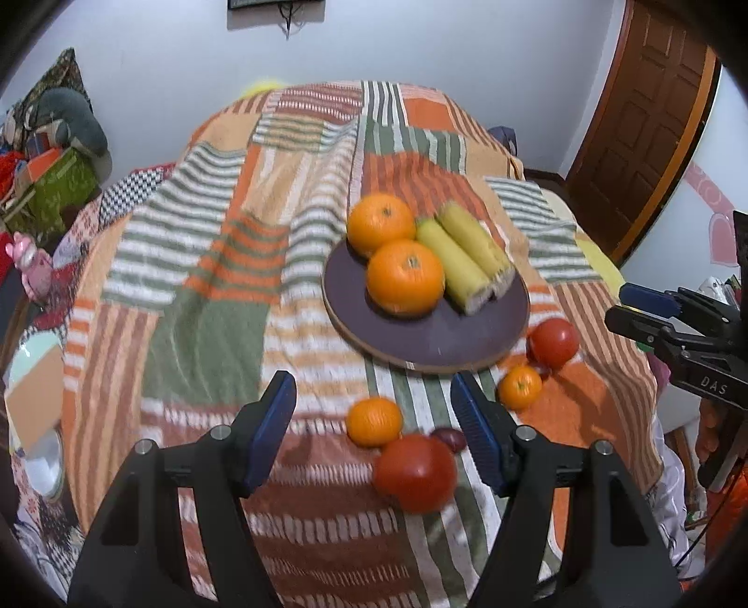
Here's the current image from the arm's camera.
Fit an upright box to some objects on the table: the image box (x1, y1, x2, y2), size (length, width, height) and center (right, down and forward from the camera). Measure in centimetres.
1. red tomato: [528, 318, 579, 370]; [4.1, 3.6, 3.7]; [15.4, 3.7, 21.5] cm

